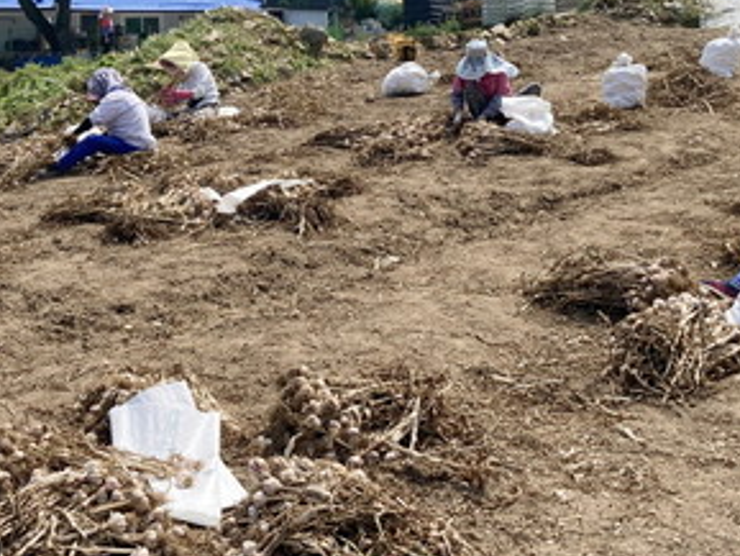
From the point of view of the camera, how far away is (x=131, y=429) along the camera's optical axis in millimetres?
4541

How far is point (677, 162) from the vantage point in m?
9.60

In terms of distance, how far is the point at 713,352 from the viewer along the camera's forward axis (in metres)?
5.07

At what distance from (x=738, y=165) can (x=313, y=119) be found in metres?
4.23

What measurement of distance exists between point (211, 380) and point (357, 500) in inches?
62.5

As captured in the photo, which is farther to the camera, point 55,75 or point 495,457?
point 55,75

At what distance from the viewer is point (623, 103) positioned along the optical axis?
11.6m

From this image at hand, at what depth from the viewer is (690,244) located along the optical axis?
6.97 meters

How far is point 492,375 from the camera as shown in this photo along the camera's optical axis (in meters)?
5.25

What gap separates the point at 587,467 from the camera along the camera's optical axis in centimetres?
444

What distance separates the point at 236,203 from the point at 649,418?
3853mm

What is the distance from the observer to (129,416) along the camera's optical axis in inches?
181

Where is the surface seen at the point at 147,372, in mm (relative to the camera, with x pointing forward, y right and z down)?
(5160, -895, 378)

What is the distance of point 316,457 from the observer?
441cm

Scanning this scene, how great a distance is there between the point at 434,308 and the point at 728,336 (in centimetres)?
149

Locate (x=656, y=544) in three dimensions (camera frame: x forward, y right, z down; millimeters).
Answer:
(3931, 864, 799)

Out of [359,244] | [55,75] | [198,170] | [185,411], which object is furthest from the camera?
[55,75]

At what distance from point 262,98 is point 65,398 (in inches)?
336

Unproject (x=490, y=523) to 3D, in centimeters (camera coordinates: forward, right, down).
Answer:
(407, 38, 77)

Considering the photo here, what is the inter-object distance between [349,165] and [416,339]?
443cm

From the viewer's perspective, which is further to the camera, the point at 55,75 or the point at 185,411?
the point at 55,75

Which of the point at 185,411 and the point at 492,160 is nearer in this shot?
the point at 185,411

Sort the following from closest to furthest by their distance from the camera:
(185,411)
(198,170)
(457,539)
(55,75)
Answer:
1. (457,539)
2. (185,411)
3. (198,170)
4. (55,75)
